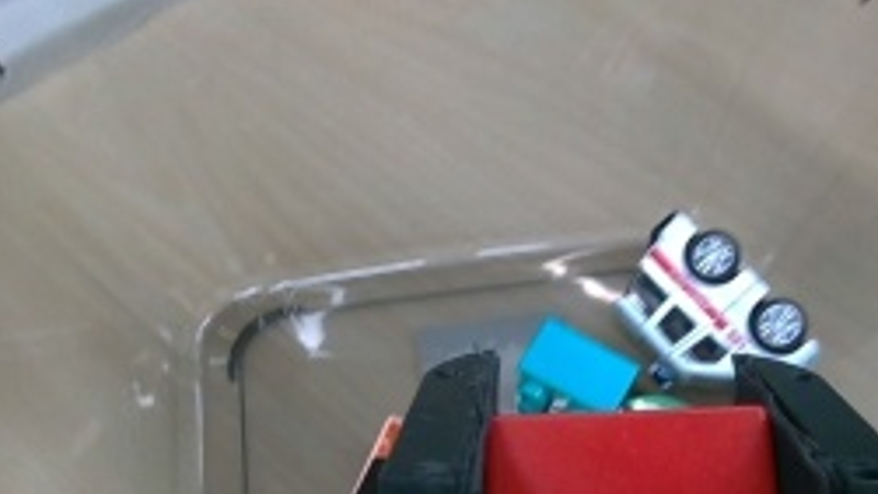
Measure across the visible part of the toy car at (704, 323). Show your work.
Real size ~ 4.5 cm
Opposite edges: (651, 375), (757, 273)
Size in the image = sqrt((757 - 651)**2 + (375 - 273)**2) = 147 px
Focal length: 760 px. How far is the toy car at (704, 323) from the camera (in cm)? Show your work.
Depth = focal length * real size / size in the image = 760 * 4.5 / 147 = 23.3 cm
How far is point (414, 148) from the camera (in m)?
0.29
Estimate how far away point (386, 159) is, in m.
0.29
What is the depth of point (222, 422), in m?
0.25
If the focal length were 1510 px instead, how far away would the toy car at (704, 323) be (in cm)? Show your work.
Depth = focal length * real size / size in the image = 1510 * 4.5 / 147 = 46.2 cm
